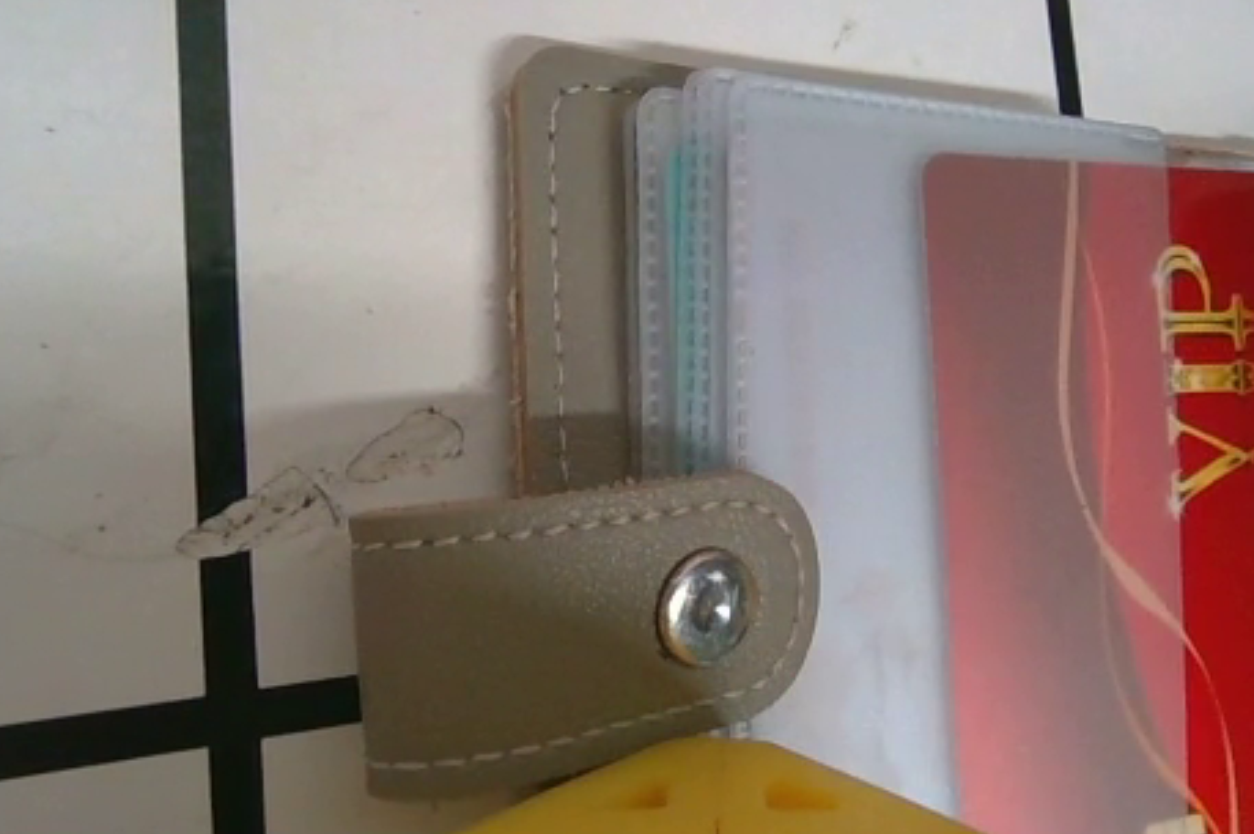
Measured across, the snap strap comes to 2.1 cm.
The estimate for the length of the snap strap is 3.8 cm.
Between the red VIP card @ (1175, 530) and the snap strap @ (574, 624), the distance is 6.9 cm.
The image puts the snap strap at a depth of 8.3 cm.
